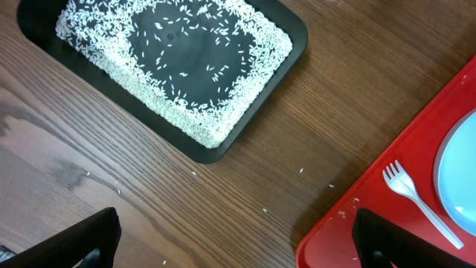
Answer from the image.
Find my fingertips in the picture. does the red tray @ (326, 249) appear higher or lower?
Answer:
Lower.
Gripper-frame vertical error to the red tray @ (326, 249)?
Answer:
21.1 cm down.
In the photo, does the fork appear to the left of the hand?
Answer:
No.
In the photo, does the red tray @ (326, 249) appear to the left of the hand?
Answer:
No.
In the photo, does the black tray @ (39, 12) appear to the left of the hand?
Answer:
Yes.
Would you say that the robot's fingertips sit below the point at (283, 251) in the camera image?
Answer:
No.
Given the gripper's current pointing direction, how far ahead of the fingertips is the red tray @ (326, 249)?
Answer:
15.4 cm.
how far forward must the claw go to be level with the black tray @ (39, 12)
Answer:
23.2 cm.
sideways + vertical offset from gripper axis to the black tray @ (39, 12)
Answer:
22.5 cm left; 7.7 cm up.
